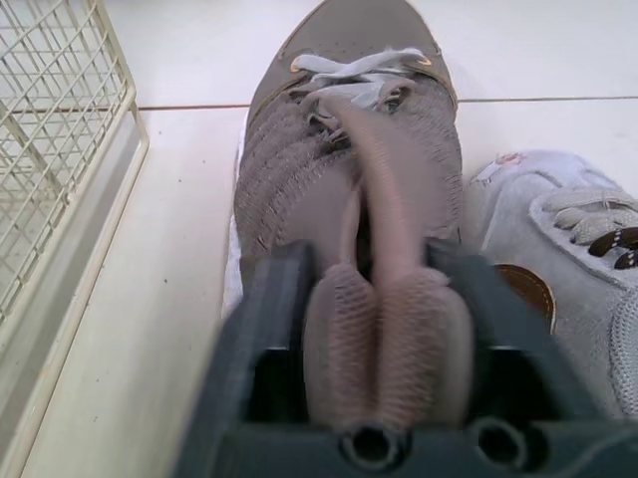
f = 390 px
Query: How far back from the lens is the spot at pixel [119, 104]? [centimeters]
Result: 22.5 centimeters
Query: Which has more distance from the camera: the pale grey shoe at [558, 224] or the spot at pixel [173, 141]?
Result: The spot at pixel [173, 141]
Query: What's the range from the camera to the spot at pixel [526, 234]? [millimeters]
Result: 135 millimeters
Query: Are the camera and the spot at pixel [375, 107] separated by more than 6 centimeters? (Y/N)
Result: Y
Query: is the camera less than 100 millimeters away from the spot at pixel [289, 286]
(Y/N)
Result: Y
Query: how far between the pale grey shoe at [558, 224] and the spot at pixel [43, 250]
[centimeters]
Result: 20.5 centimeters
